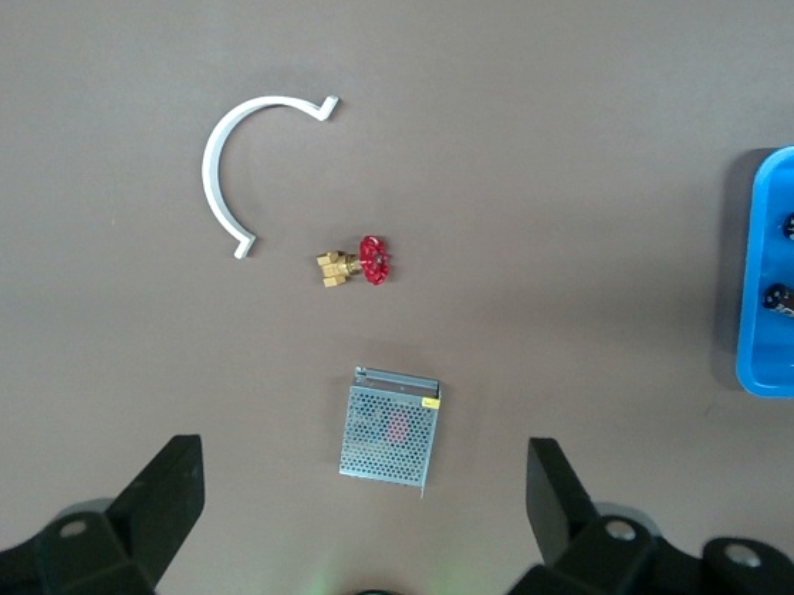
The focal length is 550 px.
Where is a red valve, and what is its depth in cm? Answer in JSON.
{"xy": [374, 257], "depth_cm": 56.3}
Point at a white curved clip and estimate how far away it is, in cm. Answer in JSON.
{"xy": [320, 112], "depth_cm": 55.8}
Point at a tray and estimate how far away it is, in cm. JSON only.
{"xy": [787, 359], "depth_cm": 59.9}
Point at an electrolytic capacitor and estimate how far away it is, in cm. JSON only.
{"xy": [781, 300], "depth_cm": 56.2}
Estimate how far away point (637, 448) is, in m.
0.633
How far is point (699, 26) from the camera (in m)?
0.542
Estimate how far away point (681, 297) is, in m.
0.597
